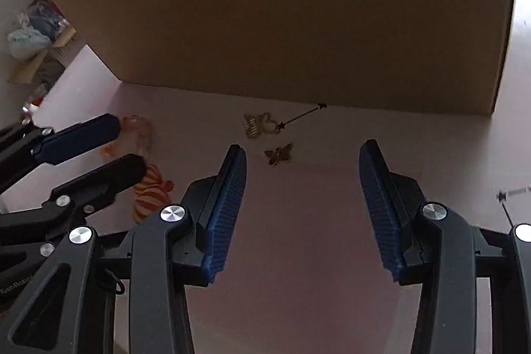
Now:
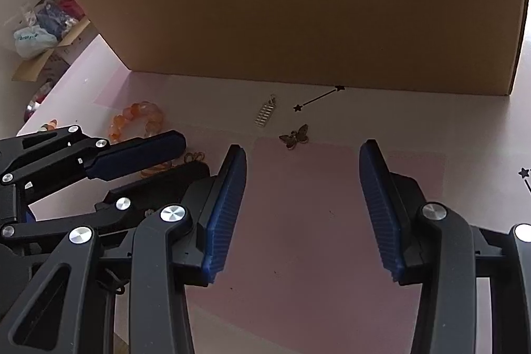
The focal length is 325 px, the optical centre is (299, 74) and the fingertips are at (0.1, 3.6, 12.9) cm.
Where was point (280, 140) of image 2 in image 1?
[265, 156]
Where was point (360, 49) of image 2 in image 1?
[341, 72]
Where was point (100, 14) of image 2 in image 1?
[89, 27]
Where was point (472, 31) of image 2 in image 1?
[454, 57]
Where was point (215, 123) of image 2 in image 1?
[203, 136]
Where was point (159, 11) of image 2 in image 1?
[146, 30]
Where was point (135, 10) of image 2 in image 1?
[123, 28]
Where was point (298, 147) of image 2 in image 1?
[280, 165]
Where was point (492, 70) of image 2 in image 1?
[474, 90]
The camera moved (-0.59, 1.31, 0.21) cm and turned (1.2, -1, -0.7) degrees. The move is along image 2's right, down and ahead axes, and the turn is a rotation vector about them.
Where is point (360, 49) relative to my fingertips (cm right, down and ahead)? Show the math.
In image 1: (341, 72)
Lens distortion: small
With the camera's turn undone = (341, 72) rotated by (-1.2, 1, 0.7) degrees = (347, 79)
Disparity in y = 79 − 49 = 30 px
Pixels from centre = 79 − 74 = 5 px
Depth = (focal length × move down − pixels from centre × move ahead) / disparity = (325 × 1.31 − 5 × 0.21) / 30 = (425.75 − 1.05) / 30 = 424.7 / 30 = 14.2 cm
Right of the camera = (x − centre x) × depth / focal length = (360 − 299) × 14.2 / 325 = 2.7 cm
Down from the camera = (y − centre y) × depth / focal length = (49 − 74) × 14.2 / 325 = -1.1 cm
From the fingertips = (right, down, depth) − fingertips = (2.7, -1.1, 14.2) − (0.1, 3.6, 12.9) = (2.6, -4.7, 1.3) cm
Between the fingers? no
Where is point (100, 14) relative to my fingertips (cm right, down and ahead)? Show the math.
In image 1: (89, 27)
Lens distortion: too large to triangulate
Depth ≈ 21.0 cm
Right of the camera ≈ -15.1 cm
Down from the camera ≈ -4.5 cm
From the fingertips = (right, down, depth) − fingertips = (-15.1, -4.5, 21.0) − (0.1, 3.6, 12.9) = (-15.2, -8.1, 8.1) cm
Between the fingers? no
